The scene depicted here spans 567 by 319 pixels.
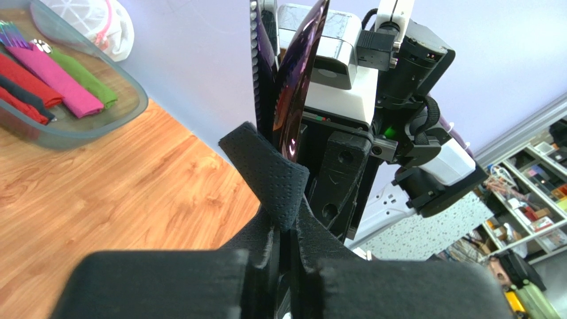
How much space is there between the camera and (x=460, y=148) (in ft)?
1.260

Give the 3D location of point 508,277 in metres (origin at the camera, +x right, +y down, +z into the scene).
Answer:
(2.672, 1.395, 3.441)

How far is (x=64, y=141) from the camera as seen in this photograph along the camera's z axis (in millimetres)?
448

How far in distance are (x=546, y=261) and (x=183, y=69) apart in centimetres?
486.7

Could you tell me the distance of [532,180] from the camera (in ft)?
13.348

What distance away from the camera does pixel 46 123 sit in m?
0.483

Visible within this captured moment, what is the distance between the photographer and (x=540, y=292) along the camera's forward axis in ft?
10.375

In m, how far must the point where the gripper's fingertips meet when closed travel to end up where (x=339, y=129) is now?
0.050

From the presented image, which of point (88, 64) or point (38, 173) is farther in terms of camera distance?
point (88, 64)

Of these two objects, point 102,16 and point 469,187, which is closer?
point 469,187

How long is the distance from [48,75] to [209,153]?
1.191 feet

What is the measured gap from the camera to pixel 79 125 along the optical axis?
537 millimetres

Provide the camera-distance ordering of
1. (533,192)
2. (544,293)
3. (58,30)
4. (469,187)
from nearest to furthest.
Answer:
(469,187) → (58,30) → (544,293) → (533,192)

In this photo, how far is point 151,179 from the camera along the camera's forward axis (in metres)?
0.582

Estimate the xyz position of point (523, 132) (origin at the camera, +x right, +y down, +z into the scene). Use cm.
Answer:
(56.5, -7.2, 68.0)

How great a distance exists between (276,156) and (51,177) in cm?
51.3

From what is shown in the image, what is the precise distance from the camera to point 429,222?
97.17 inches

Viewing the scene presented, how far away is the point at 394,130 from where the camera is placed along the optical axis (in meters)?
0.265

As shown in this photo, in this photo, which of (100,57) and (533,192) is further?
(533,192)

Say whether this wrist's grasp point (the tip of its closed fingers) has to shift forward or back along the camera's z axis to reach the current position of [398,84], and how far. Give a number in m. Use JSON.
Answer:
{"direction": "forward", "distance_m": 0.061}

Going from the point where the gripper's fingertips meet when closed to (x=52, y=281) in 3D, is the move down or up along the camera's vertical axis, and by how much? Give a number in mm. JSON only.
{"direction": "down", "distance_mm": 135}

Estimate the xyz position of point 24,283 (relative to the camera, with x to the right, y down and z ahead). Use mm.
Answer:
(-324, 149, 351)

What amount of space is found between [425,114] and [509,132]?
0.599 meters

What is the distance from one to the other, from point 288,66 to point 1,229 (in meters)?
0.473

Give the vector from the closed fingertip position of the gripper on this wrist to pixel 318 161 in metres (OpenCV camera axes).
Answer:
(0.019, -0.019, 0.022)

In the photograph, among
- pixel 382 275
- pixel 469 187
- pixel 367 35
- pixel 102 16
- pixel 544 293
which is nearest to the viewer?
pixel 382 275

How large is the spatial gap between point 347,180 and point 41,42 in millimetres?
708
